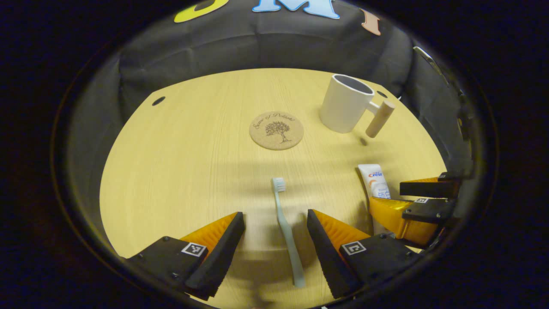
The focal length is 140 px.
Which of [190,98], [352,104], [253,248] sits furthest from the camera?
[190,98]

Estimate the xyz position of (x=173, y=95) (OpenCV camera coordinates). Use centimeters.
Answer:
(-30.2, -20.8, 29.3)

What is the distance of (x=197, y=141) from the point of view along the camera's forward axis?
7.44 inches

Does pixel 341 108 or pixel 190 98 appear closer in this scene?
pixel 341 108

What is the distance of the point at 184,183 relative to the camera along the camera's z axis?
5.88 inches

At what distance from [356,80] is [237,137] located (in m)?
0.22

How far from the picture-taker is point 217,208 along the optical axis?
0.444 ft

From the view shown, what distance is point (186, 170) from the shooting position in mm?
160

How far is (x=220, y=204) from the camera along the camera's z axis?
139mm

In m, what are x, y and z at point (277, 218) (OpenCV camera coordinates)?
(0.004, 0.075, 0.135)

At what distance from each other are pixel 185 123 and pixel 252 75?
0.26m

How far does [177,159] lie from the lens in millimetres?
169

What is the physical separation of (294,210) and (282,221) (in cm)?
2.0

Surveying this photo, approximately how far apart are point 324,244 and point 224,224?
0.292ft

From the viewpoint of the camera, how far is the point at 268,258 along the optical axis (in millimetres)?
107

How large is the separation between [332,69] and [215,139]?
63.5cm

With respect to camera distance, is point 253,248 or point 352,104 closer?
point 253,248

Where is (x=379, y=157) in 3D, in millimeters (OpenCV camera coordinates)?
(179, 3, 182)

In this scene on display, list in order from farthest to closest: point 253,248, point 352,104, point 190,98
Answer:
point 190,98, point 352,104, point 253,248

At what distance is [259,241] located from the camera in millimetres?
118

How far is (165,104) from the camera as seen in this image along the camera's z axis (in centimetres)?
26.7

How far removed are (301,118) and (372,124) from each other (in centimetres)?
11.9
